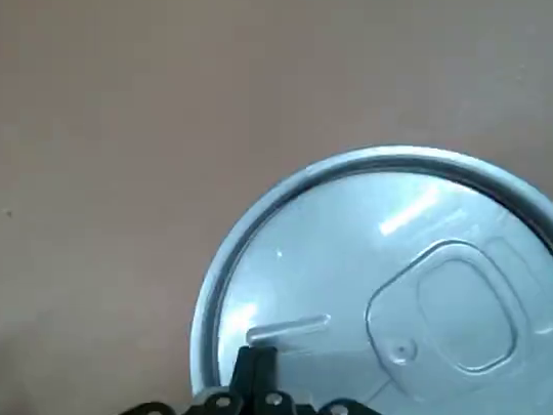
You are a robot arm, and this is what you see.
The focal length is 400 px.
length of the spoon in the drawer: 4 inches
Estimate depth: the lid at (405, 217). 171mm
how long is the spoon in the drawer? 4 inches
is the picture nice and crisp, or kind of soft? it's kind of soft and a little blurry.
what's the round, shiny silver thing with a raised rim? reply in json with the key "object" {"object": "metal can lid"}
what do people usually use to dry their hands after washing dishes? a dish towel
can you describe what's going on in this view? the camera is looking at a shiny metal can end with a pull tab, set against a plain brownish surface. part of a black gripper with screws shows at the bottom edge. there's not much else around.
